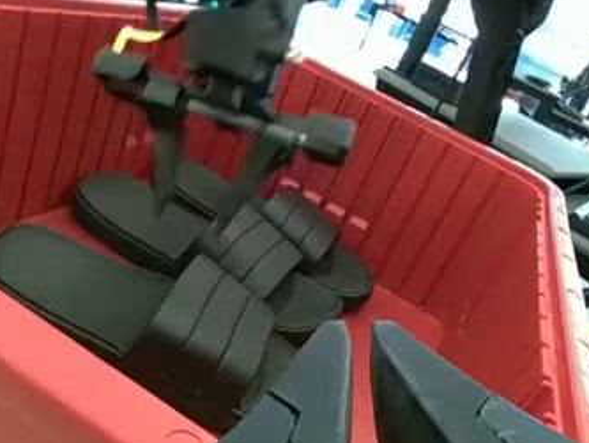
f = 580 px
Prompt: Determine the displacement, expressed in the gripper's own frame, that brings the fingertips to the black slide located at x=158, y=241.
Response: 0.138 metres left, then 0.113 metres down, then 0.361 metres forward

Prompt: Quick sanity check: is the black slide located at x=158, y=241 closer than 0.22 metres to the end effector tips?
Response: nope

